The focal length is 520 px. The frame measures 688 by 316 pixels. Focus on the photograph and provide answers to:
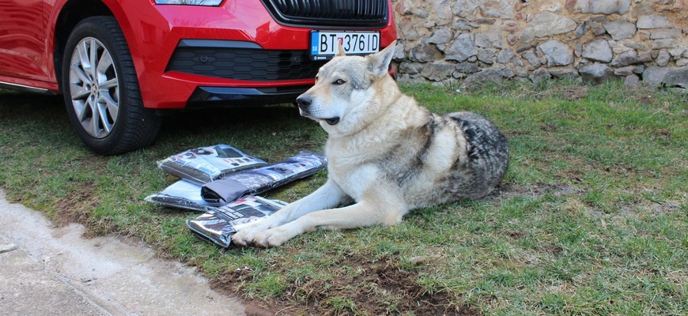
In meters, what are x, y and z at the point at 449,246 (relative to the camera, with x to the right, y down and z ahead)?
(0.55, 0.46, 2.72)

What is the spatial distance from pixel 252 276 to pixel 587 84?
5.53m

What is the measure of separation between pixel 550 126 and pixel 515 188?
185 cm

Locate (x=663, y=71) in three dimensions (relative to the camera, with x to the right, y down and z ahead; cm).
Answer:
(379, -103, 617)

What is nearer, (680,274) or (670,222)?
(680,274)

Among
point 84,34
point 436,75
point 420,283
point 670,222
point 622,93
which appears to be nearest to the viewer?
point 420,283

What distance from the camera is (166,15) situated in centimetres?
368

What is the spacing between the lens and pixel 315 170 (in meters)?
3.94

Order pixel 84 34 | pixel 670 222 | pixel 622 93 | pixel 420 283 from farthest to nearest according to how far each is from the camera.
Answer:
pixel 622 93, pixel 84 34, pixel 670 222, pixel 420 283

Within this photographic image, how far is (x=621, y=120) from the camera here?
5.22 meters

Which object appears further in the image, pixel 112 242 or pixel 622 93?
pixel 622 93

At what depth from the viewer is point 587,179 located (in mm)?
3730

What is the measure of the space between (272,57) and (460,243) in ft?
6.90

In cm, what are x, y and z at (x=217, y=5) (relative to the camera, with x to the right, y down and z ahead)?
(-91, -111, 377)

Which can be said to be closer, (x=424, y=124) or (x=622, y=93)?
(x=424, y=124)

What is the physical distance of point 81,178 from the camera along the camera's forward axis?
386cm

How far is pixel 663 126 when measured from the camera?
5027 mm

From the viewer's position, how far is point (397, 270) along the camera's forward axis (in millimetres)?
2461

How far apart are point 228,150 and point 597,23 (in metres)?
4.86

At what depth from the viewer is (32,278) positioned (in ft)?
8.80

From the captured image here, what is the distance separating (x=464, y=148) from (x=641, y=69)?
414 cm

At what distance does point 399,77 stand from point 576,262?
18.3 ft

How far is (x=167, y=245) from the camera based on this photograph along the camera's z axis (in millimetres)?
2908
